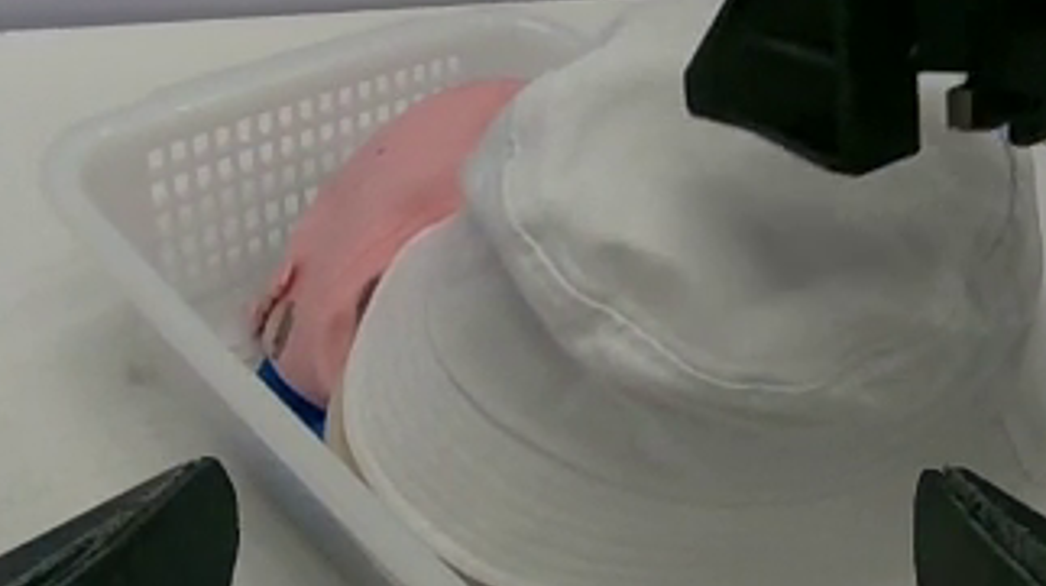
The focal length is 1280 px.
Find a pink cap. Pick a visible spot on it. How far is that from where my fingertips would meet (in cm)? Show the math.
Where the fingertips would meet: at (578, 488), depth ≈ 14.9 cm
Pink cap: at (393, 189), depth ≈ 48.2 cm
Ahead = object depth − fingertip depth = 48.2 − 14.9 = 33.3 cm
Right of the fingertips ≈ -8.1 cm
Down from the fingertips ≈ -7.5 cm
Straight-line distance = √(ahead² + right² + down²) = √(33.3² + (-8.1)² + (-7.5)²) = 35.1 cm
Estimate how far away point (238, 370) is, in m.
0.401
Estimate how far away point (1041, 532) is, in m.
0.118
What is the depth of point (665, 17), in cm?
39.3
